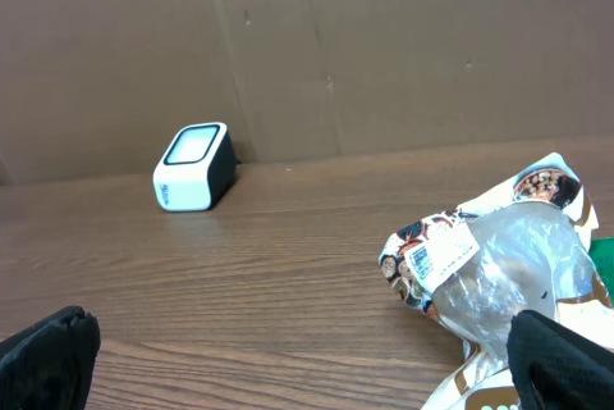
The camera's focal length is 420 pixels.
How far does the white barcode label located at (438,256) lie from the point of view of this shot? The white barcode label located at (438,256) sits about 275 millimeters away.
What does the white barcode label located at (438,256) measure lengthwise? It's 46 millimeters long.
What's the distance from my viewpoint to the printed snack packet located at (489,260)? I'd say 249 millimeters.
